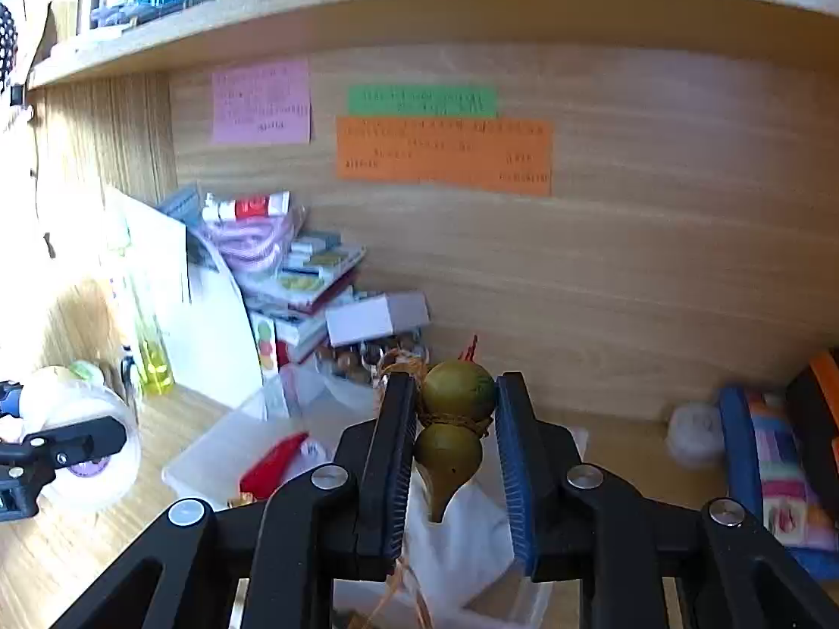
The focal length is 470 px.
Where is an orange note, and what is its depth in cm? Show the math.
Location: (485, 154)
Endpoints: (442, 182), (445, 117)
Apparent size = sqrt((445 - 442)^2 + (182 - 117)^2) = 65 px
Actual size ≈ 5.8 cm
Depth = focal length * actual size / apparent size = 470 * 5.8 / 65 = 41.9 cm
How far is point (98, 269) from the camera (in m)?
0.423
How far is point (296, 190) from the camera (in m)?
0.468
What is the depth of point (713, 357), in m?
0.374
